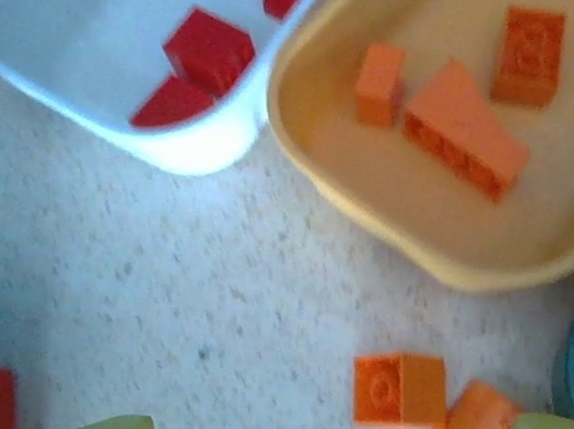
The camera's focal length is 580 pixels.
The distance between the camera and the white tub at (206, 143) comes out to 28.3 cm.
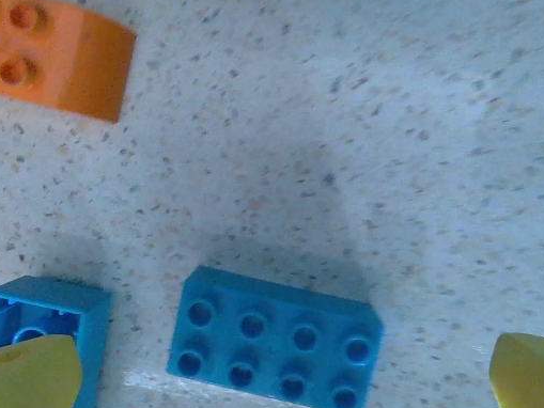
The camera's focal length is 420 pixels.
The distance between the camera and the orange sloped brick at (35, 47) comes out to 12.4 cm.
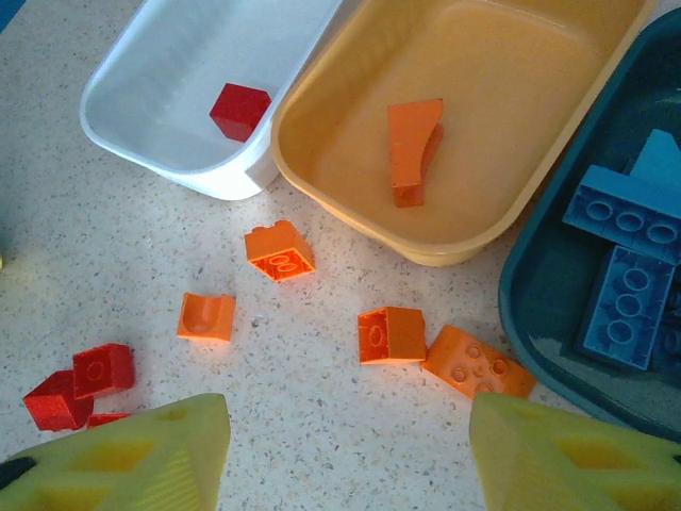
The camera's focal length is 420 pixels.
The distance between the camera and the teal tub at (527, 287) comes out to 26.3 cm.
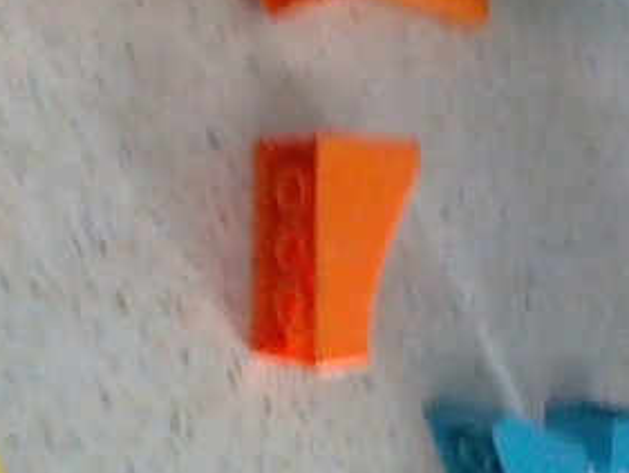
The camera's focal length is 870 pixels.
The distance between the camera and point (314, 223) comes out to 23.9 cm.
